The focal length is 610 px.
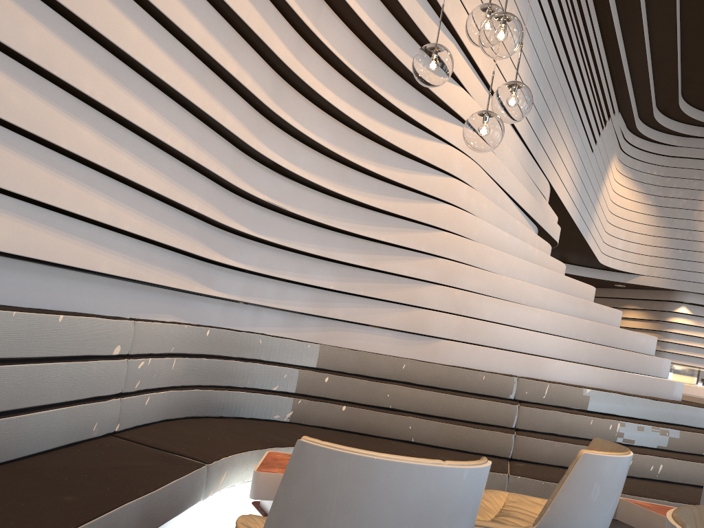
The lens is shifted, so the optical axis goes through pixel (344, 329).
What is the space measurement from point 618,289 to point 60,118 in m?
11.7

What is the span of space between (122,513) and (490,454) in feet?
8.60

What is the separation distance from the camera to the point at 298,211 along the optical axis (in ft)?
11.3

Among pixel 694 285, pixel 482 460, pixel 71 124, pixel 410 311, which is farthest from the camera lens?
pixel 694 285

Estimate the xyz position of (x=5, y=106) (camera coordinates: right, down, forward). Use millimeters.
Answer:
(-943, -621, 1686)

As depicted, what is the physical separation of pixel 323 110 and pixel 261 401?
68.8 inches

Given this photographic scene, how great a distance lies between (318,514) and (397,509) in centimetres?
19

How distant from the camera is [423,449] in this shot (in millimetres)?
3798

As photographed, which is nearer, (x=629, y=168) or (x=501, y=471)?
(x=501, y=471)

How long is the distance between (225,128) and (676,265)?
10268 millimetres

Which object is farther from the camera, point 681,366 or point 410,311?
point 681,366

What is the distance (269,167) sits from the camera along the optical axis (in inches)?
127

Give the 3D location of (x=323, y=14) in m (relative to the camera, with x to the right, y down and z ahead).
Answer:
(-0.10, -1.46, 2.82)

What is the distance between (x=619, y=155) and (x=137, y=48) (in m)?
10.1

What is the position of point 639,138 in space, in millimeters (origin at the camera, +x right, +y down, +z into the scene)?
(5174, -3354, 10640)

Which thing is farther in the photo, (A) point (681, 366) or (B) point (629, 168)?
(A) point (681, 366)

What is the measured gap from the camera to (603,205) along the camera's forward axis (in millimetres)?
9684

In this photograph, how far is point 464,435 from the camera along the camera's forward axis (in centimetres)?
391

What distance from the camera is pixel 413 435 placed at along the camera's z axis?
3.90 metres

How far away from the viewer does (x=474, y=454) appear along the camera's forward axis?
3948 mm

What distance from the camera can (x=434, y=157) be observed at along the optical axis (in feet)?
12.8

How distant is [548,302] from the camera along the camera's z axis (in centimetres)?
479

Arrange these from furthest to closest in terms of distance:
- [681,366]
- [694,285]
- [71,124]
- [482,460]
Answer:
[681,366] → [694,285] → [71,124] → [482,460]
